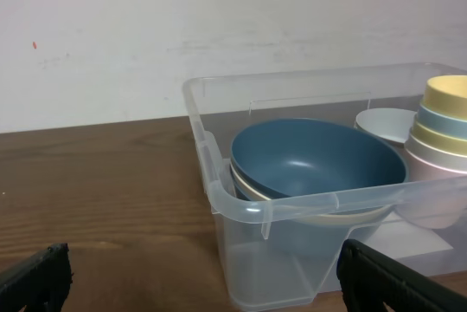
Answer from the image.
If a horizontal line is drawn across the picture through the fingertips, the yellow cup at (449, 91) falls above it.
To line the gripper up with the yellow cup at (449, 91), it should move 0.231 m right and 0.013 m up.
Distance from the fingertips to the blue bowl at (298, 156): 0.288 m.
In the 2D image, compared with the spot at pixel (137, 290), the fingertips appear higher.
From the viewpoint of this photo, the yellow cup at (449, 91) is 0.256 m away.
